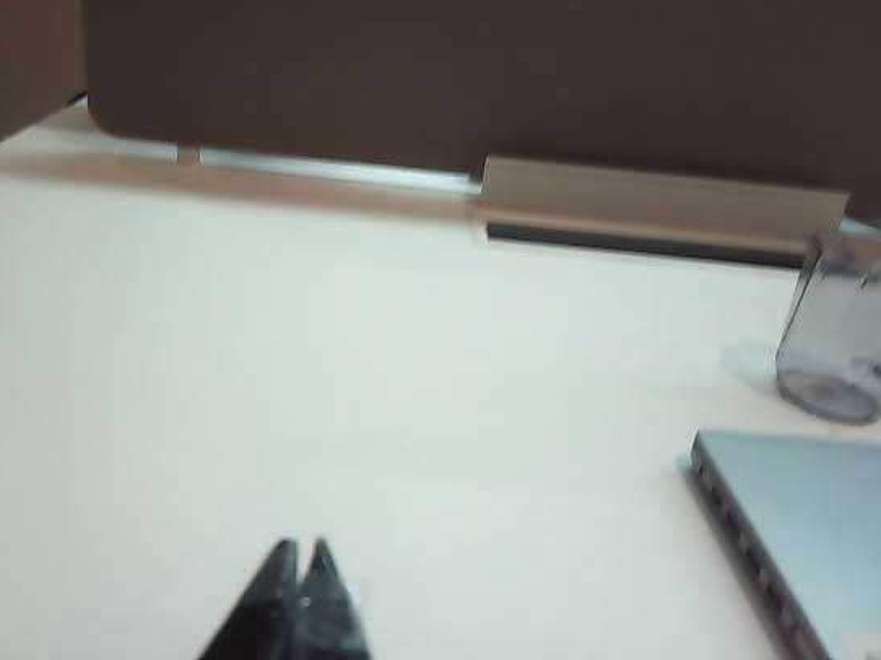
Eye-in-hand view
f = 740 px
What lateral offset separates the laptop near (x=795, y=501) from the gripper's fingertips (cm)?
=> 20.6 cm right
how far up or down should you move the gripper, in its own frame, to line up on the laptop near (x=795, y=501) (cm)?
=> 18.5 cm down
